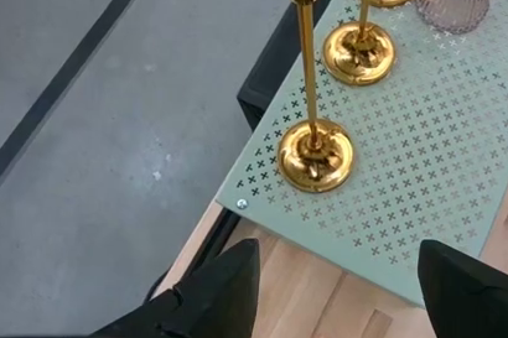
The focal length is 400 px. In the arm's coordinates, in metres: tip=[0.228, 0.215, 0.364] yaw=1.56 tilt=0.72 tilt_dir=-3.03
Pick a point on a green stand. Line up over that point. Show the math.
Green stand: pixel (449, 133)
Spot straight below the gripper: (351, 317)
Offset right in the image ≈ 0.092 m
Offset up in the image ≈ 0.146 m
Image right, in the arm's axes = (cos(yaw), sin(yaw)) = (cos(1.56), sin(1.56)) = (0.011, 1.000)
Image up, in the arm's axes = (-sin(yaw), cos(yaw)) = (-1.000, 0.011)
Move = offset right × image right + offset up × image up = 0.092 × (0.011, 1.000) + 0.146 × (-1.000, 0.011) = (-0.145, 0.094) m
New position = tip + move = (0.228, 0.215) + (-0.145, 0.094) = (0.083, 0.309) m
Length of the move = √((-0.145)² + 0.094²) = 0.173 m
Lined up already (within 0.02 m)? 0.173 ≥ 0.02, so no
